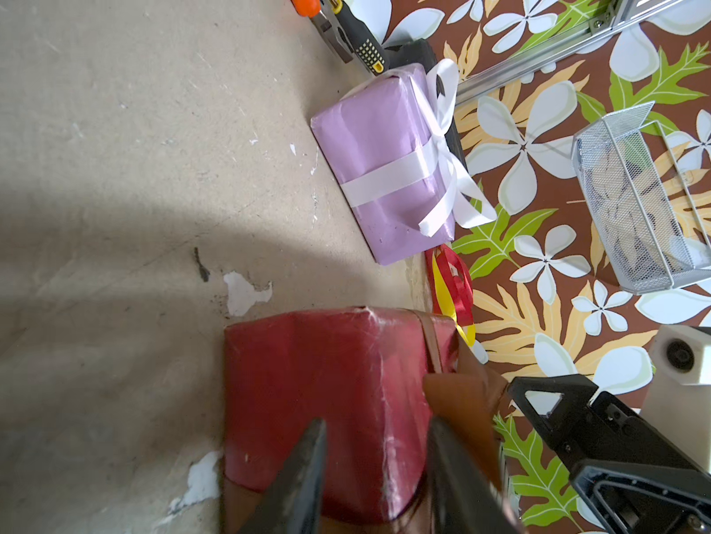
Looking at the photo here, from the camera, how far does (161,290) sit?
126mm

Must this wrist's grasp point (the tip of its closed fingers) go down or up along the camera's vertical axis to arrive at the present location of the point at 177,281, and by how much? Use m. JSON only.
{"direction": "up", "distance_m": 0.044}

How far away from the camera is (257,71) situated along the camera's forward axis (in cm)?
20.2

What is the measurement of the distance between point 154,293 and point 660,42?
2.743ft

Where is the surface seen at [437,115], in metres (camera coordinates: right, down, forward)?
(0.077, -0.131, 0.271)

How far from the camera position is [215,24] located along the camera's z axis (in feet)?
0.591

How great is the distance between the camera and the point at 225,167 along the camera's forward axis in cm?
16.4

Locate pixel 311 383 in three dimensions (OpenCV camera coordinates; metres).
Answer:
(-0.015, 0.040, 0.111)

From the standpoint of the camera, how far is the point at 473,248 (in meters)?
0.672

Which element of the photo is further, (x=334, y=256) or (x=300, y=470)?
(x=334, y=256)

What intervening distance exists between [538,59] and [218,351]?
75.9 centimetres

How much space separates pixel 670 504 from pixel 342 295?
0.233m

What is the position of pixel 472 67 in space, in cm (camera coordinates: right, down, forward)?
(24.8, -39.2, 60.7)

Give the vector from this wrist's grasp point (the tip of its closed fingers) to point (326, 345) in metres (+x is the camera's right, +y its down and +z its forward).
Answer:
(-0.019, -0.023, 0.016)

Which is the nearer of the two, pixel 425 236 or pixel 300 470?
pixel 300 470

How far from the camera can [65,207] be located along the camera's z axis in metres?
0.107

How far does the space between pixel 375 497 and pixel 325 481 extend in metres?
0.017

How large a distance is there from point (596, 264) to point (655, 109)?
28.1cm

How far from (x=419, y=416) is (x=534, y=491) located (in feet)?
2.383

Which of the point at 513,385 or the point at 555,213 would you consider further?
the point at 555,213

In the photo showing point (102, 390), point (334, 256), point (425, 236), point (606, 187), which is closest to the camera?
point (102, 390)

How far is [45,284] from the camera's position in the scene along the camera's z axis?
0.099m

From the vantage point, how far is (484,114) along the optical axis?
65.6 cm

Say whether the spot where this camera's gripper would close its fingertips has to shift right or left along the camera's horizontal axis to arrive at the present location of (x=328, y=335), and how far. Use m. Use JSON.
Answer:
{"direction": "left", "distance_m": 0.018}

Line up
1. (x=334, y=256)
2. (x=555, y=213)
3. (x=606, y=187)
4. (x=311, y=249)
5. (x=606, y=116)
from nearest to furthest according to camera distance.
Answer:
(x=311, y=249)
(x=334, y=256)
(x=606, y=116)
(x=606, y=187)
(x=555, y=213)

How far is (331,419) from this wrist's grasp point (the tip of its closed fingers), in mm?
18

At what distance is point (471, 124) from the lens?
67.1 cm
